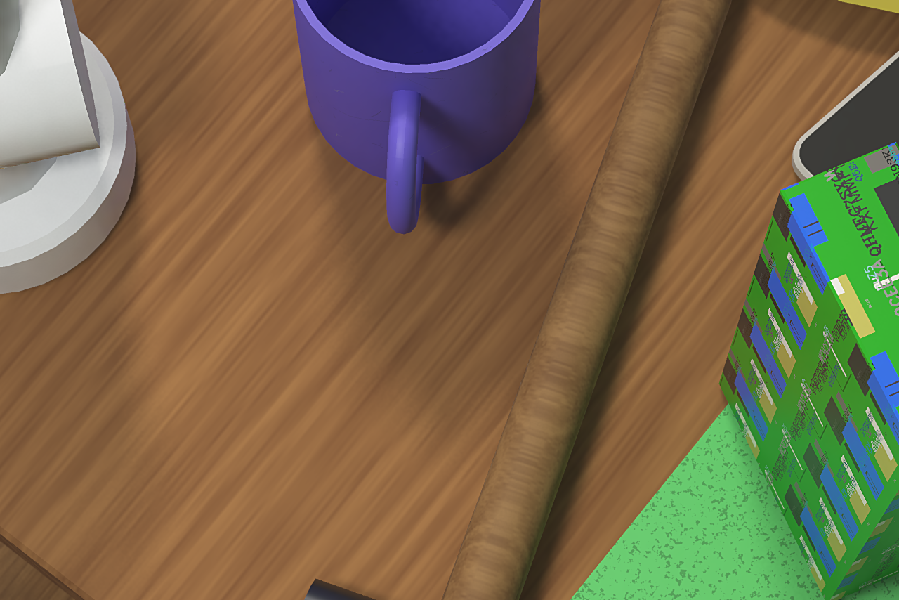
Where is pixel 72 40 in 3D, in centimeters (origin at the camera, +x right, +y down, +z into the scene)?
(-12.4, -8.5, 84.9)

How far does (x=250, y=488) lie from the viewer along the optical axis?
0.914 metres

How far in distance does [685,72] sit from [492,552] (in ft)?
0.629

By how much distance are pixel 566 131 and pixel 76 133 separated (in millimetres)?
198

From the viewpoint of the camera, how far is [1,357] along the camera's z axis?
0.930 m

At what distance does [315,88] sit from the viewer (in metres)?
0.918

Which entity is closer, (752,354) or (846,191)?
(846,191)

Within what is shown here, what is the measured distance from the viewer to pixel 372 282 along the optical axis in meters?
0.938

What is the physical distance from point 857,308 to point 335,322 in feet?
0.840

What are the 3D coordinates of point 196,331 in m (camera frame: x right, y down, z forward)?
(-0.091, 0.012, 0.932)

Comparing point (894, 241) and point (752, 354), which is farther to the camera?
point (752, 354)

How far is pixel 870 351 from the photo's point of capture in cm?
72.7

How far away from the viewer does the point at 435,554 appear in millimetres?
905

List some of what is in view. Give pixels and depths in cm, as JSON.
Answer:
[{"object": "mug", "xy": [418, 99], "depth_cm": 86.9}]

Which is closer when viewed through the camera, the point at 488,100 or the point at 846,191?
the point at 846,191

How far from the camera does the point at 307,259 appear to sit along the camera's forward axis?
0.941 m

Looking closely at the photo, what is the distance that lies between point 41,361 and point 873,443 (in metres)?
0.322

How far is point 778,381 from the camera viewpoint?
2.744ft
